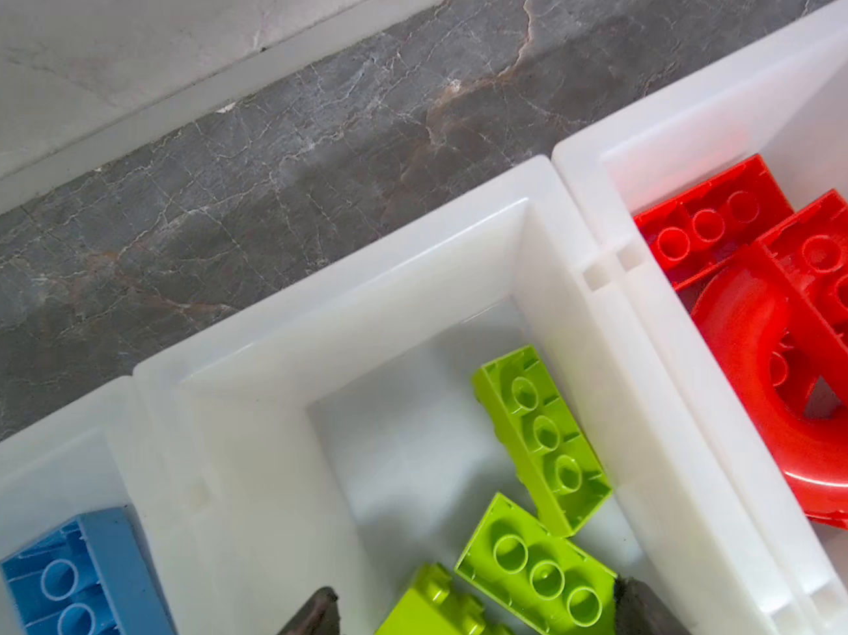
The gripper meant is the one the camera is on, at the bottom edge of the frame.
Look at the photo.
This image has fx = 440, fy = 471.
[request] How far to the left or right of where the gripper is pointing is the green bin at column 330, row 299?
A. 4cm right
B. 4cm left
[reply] B
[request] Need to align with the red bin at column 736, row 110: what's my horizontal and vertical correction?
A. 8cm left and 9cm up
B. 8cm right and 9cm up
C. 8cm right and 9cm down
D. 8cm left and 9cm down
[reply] B
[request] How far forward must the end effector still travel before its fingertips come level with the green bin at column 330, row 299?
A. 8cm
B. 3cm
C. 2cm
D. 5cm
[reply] D
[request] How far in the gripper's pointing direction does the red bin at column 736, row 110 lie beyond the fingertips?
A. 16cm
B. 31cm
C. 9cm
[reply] C
